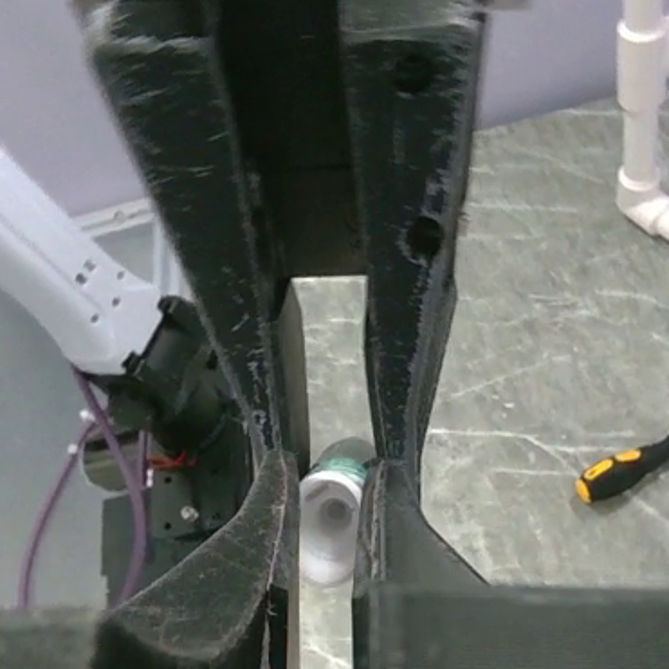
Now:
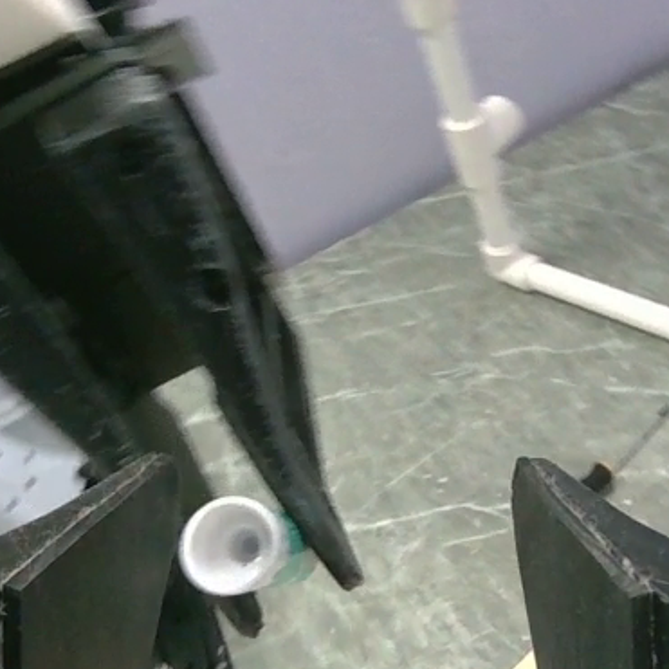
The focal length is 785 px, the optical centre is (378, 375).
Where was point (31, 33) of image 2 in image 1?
out of view
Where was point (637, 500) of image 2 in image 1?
out of view
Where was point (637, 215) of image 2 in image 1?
out of view
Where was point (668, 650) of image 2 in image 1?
on the gripper
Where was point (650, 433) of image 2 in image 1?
out of view
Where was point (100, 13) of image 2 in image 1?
moved
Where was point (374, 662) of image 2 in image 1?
hidden
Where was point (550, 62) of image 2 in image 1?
out of view
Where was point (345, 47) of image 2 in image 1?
out of view
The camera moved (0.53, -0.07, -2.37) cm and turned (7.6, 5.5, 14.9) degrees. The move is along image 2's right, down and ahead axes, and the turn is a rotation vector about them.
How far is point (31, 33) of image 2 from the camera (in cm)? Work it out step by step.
In image 1: out of view, so can't triangulate
Estimated depth ≈ 14.5 cm
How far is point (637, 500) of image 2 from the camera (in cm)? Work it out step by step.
In image 1: out of view, so can't triangulate
Estimated depth ≈ 58.4 cm
